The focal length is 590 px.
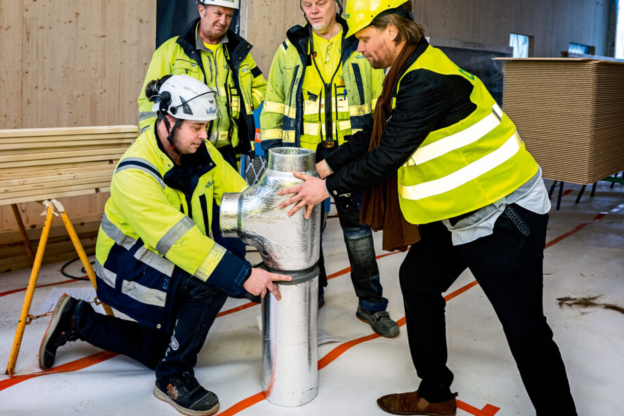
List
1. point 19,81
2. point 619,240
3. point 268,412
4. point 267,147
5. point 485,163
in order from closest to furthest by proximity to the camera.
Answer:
point 485,163, point 268,412, point 267,147, point 19,81, point 619,240

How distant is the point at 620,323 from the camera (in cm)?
351

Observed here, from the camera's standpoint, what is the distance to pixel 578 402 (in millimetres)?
2640

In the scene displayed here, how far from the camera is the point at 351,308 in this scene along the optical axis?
12.0ft

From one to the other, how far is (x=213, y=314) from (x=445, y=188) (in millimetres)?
1120

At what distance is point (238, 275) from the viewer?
2.28m

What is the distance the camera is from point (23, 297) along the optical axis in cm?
365

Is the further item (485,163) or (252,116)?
(252,116)

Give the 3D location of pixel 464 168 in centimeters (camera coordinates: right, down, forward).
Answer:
(54, -14, 209)

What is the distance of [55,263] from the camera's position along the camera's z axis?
4310 mm

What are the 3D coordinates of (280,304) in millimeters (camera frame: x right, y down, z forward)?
(-129, 393, 2405)

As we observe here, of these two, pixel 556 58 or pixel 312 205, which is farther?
pixel 556 58

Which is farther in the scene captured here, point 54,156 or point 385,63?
point 54,156

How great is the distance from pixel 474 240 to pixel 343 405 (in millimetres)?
953

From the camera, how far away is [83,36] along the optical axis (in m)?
4.63

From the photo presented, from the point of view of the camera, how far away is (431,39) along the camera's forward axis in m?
8.07

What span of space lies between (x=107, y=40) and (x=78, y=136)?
1.90 meters

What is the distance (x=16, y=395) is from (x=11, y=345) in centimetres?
57

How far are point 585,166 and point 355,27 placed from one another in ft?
7.24

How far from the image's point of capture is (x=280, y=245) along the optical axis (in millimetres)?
2330

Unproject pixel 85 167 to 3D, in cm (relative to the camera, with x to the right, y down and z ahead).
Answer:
(-123, -22, 319)

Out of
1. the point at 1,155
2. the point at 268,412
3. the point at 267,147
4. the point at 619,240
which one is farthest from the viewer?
the point at 619,240

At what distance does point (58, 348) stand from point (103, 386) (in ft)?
1.70
